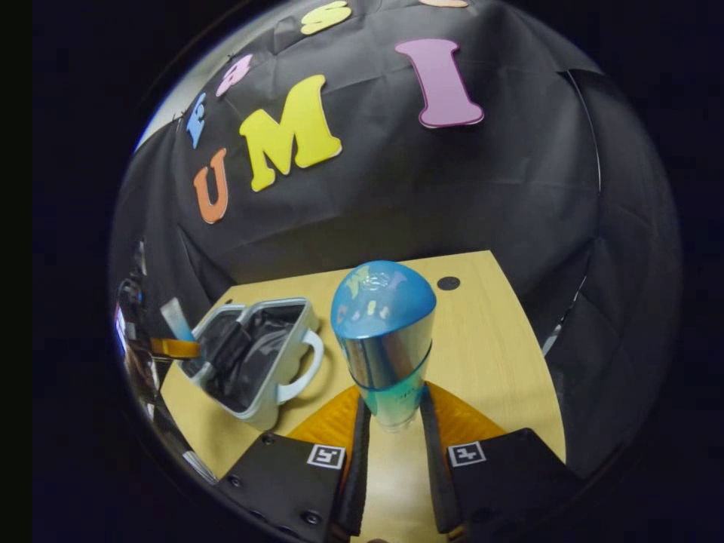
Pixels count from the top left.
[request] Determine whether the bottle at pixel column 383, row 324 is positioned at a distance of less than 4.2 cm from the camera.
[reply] no
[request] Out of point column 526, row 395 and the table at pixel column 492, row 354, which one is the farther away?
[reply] the table at pixel column 492, row 354
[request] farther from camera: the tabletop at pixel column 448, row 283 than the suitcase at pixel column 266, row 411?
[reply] yes
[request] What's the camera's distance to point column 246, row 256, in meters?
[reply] 0.922 m
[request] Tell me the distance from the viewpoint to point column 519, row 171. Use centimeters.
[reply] 54.8 cm
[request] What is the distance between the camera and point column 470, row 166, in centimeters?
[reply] 57.8 cm
